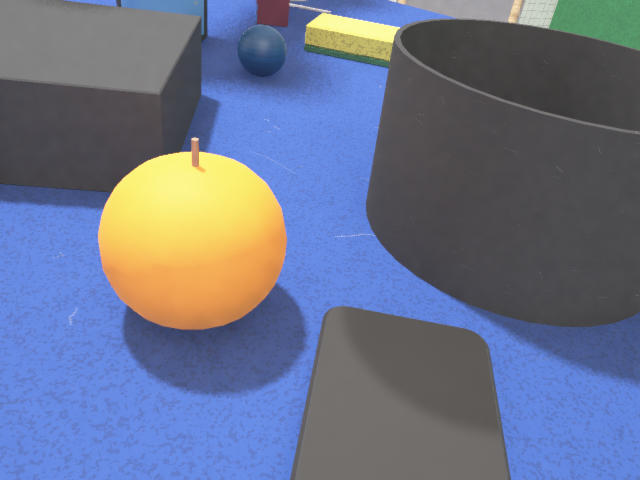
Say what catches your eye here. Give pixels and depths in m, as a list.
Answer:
- ball (262, 50): 0.446 m

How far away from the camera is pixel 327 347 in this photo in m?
0.20

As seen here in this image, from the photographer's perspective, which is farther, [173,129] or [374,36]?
[374,36]

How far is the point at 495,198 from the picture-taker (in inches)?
8.60

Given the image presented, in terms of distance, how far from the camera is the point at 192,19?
1.244ft

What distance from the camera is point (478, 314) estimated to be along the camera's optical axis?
0.803 feet

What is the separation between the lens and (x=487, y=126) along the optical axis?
20.7 centimetres

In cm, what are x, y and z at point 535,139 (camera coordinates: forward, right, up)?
(19.9, 8.1, 3.8)

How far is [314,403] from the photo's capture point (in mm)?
183

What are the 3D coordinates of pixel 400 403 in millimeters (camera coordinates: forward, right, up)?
(187, 28, -57)

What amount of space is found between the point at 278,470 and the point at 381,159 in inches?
6.33

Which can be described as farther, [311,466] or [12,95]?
[12,95]

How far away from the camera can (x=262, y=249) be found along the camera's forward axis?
0.620 feet

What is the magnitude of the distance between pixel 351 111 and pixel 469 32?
5.11 inches

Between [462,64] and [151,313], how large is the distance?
0.25 meters

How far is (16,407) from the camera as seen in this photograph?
177 millimetres

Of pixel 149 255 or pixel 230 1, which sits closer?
pixel 149 255

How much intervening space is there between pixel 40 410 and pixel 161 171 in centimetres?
8.9
